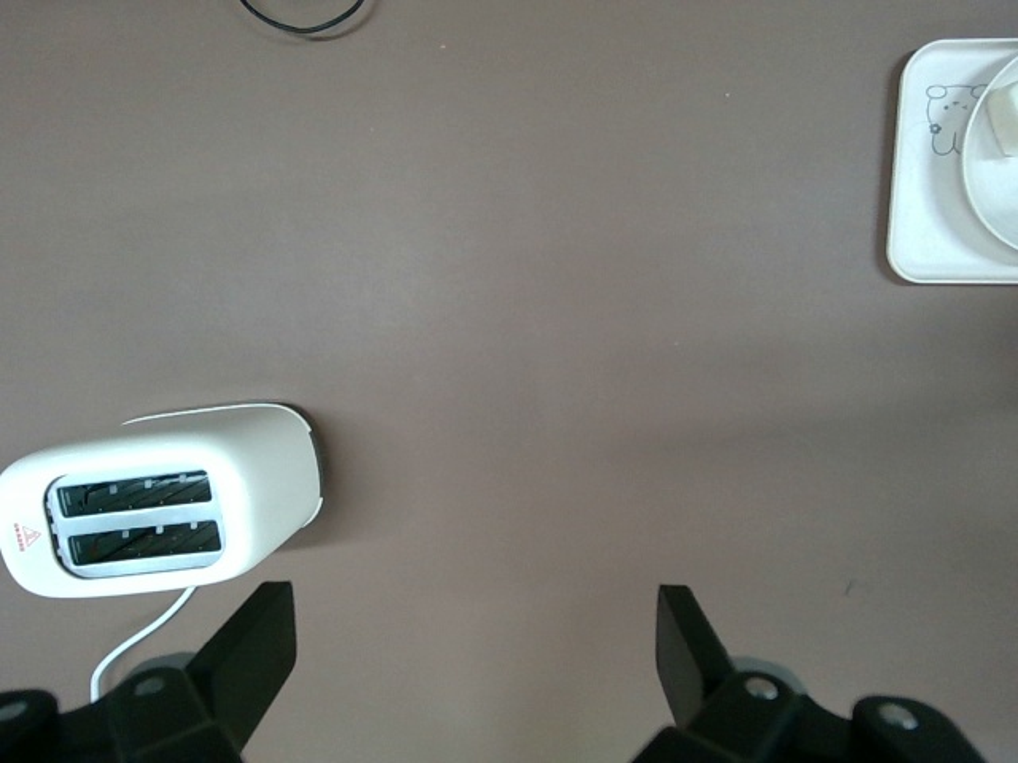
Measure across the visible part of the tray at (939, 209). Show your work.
True span ≈ 22.2 cm
Edges: (952, 40), (952, 282)
Span in the image = 282 - 40 = 242 px
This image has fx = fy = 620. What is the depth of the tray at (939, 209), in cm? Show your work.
Depth = focal length × true span / span in the image = 620 × 22.2 / 242 = 56.9 cm
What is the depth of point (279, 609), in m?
0.14
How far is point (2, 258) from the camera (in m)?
0.62
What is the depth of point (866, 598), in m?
0.64
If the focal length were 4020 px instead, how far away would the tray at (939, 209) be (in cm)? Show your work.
Depth = focal length × true span / span in the image = 4020 × 22.2 / 242 = 368.8 cm
